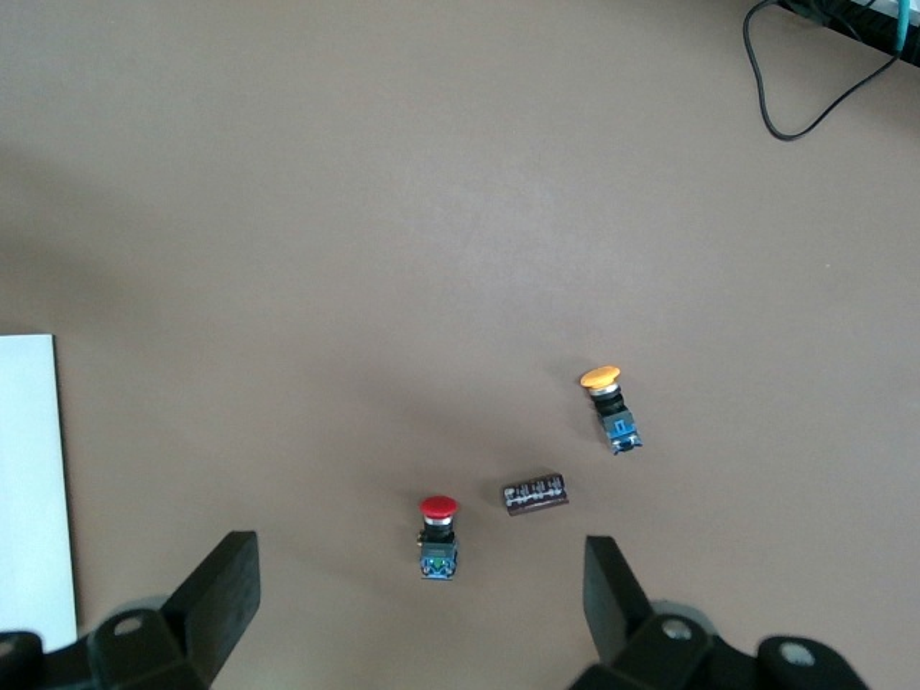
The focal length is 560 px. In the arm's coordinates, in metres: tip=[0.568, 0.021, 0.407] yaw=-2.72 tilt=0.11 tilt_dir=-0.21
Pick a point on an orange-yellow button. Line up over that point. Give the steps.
Orange-yellow button: at (601, 377)
Spot straight below the gripper: (483, 383)
Offset right in the picture ≈ 0.114 m
Offset up in the picture ≈ 0.010 m
Picture right, in the arm's axes = (cos(yaw), sin(yaw)) = (cos(-2.72), sin(-2.72)) = (-0.912, -0.409)
Picture up, in the arm's axes = (-sin(yaw), cos(yaw)) = (0.409, -0.912)
Move = offset right * picture right + offset up * picture up = 0.114 * (-0.912, -0.409) + 0.010 * (0.409, -0.912) = (-0.100, -0.056) m
Goal = tip + move = (0.568, 0.021) + (-0.100, -0.056) = (0.468, -0.035) m
Length of the move = sqrt((-0.100)^2 + (-0.056)^2) = 0.115 m
Lined up to begin with (within 0.02 m)? 0.115 >= 0.02, so no
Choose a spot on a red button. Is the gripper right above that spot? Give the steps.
Red button: at (436, 506)
Spot straight below the gripper: (483, 383)
Offset right in the picture ≈ -0.049 m
Offset up in the picture ≈ -0.123 m
Picture right, in the arm's axes = (cos(yaw), sin(yaw)) = (cos(-2.72), sin(-2.72)) = (-0.912, -0.409)
Picture up, in the arm's axes = (-sin(yaw), cos(yaw)) = (0.409, -0.912)
Move = offset right * picture right + offset up * picture up = -0.049 * (-0.912, -0.409) + (-0.123) * (0.409, -0.912) = (-0.006, 0.132) m
Goal = tip + move = (0.568, 0.021) + (-0.006, 0.132) = (0.562, 0.153) m
Length of the move = sqrt((-0.006)^2 + 0.132^2) = 0.132 m
Lined up (within 0.02 m)? 0.132 >= 0.02, so no
